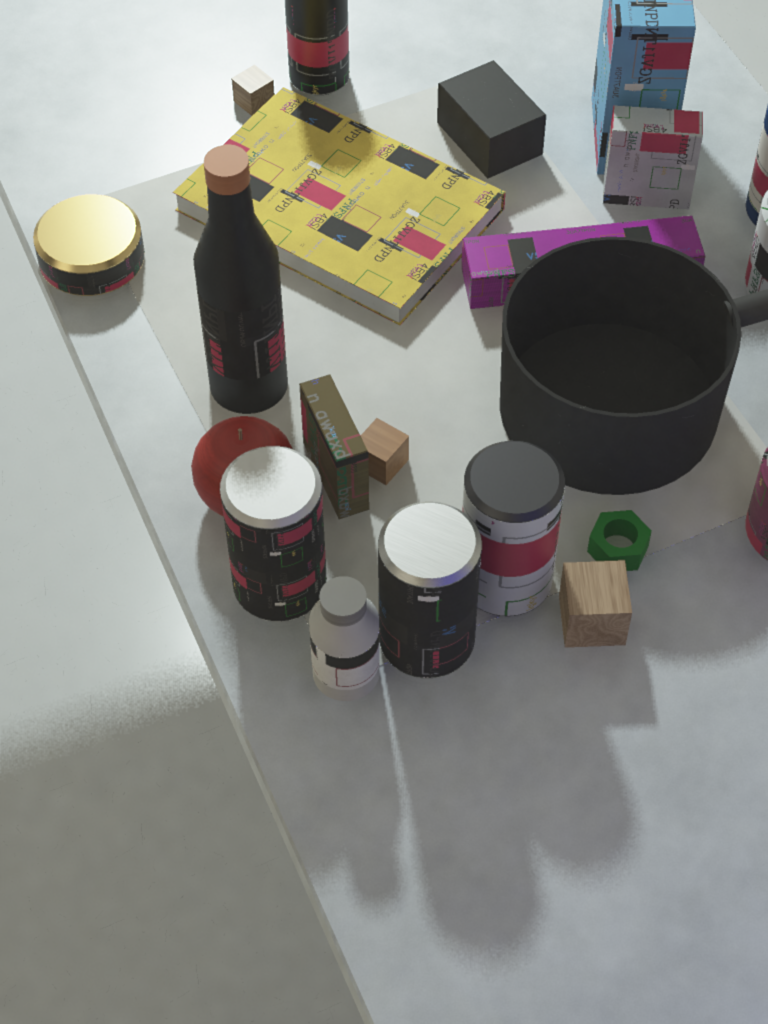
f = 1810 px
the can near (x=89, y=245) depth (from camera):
142cm
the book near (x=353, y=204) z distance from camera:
146cm
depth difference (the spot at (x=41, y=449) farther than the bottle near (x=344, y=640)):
106cm
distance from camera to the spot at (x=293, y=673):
123cm
